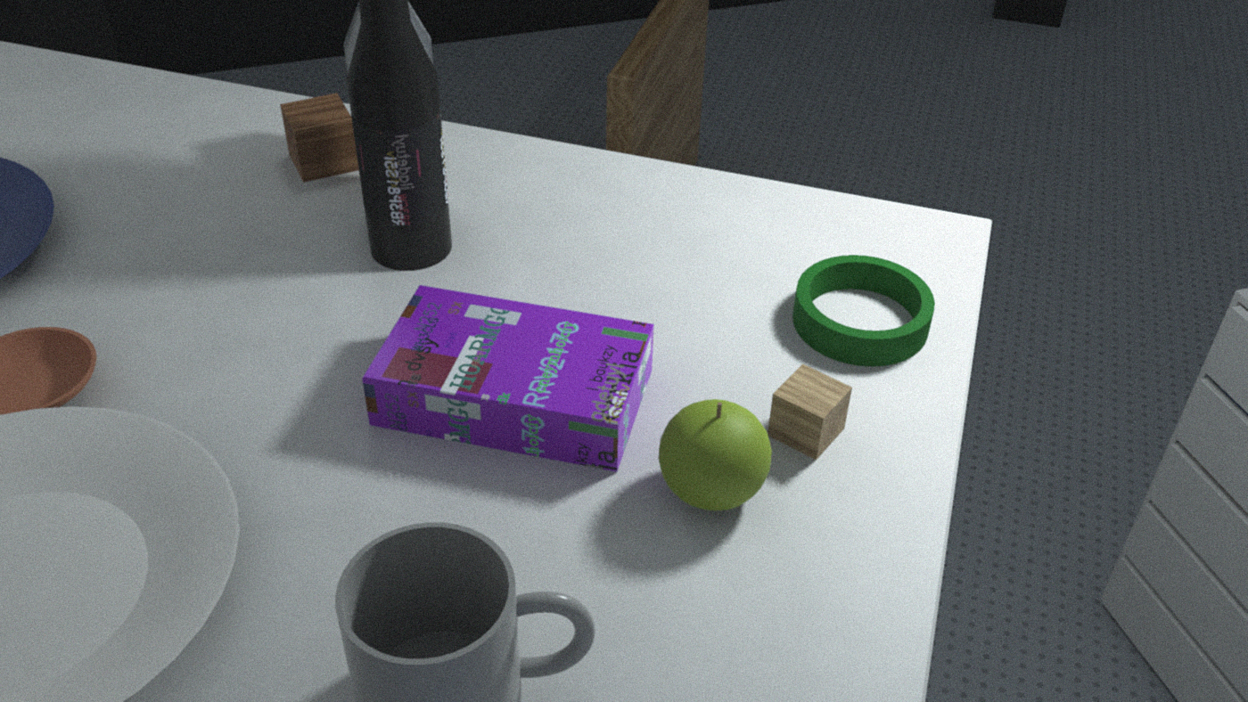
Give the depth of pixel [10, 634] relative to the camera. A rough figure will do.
623 millimetres
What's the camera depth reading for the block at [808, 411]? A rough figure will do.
718 millimetres
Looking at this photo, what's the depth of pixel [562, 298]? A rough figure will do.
853 millimetres
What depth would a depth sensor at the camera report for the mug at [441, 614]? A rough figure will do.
621 millimetres
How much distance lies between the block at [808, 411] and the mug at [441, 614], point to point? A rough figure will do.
246 millimetres
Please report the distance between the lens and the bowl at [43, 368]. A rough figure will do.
780 millimetres
